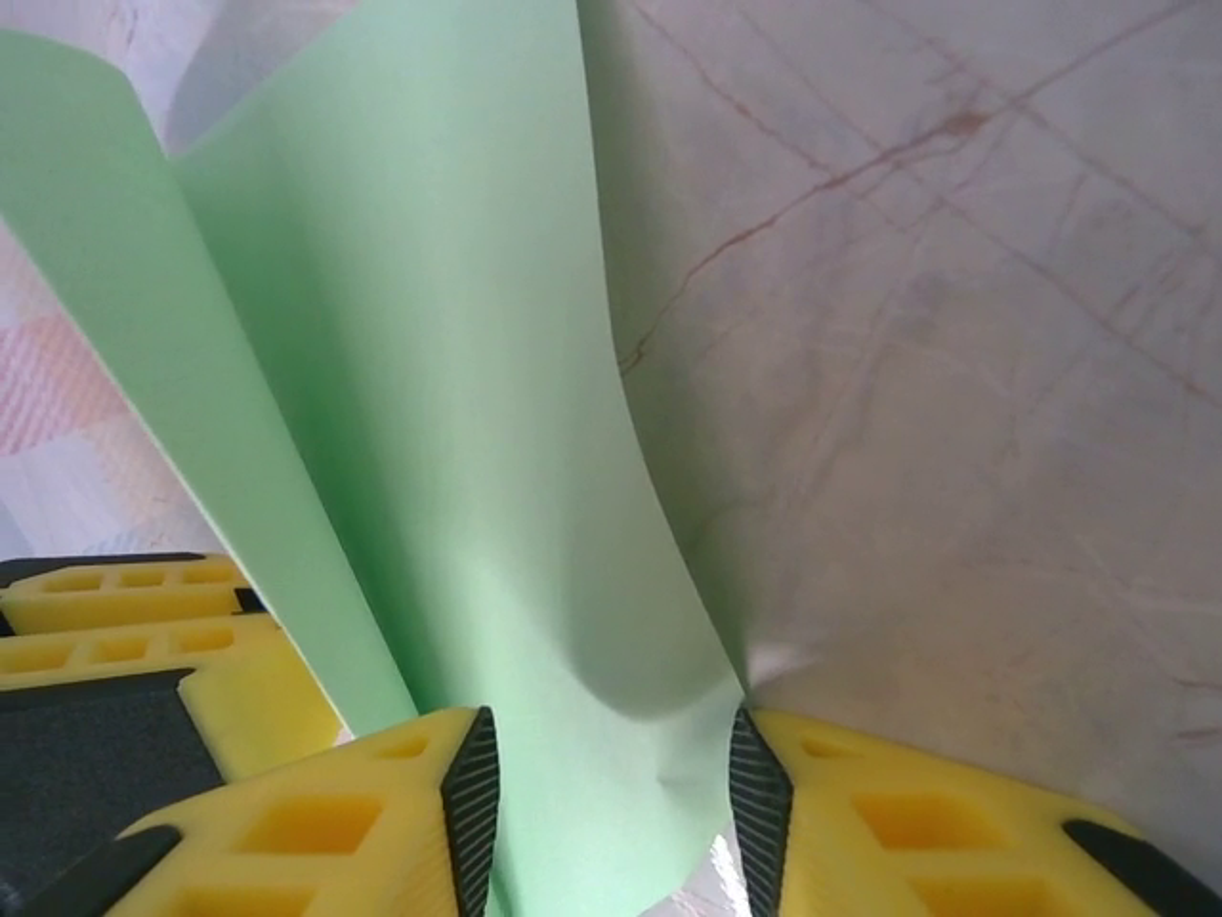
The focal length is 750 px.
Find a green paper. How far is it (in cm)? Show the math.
Position in the image: (392, 201)
Edges: (271, 82), (726, 752)
Size in pixels = √((726 - 271)² + (752 - 82)²) = 810 px
Actual size ≈ 10.5 cm
Depth = focal length · actual size / size in pixels = 750 · 10.5 / 810 = 9.7 cm
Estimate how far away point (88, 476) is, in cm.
28.4
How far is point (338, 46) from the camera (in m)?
0.086
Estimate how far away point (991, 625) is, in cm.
6.5
